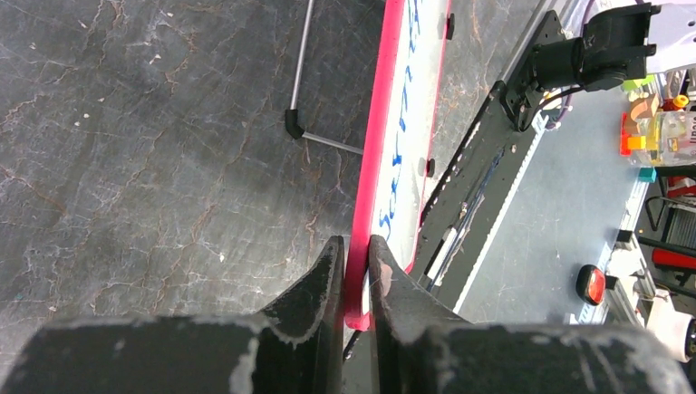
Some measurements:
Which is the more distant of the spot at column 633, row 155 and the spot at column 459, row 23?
the spot at column 633, row 155
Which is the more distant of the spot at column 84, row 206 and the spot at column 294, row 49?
the spot at column 294, row 49
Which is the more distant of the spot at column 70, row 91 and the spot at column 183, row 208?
the spot at column 183, row 208
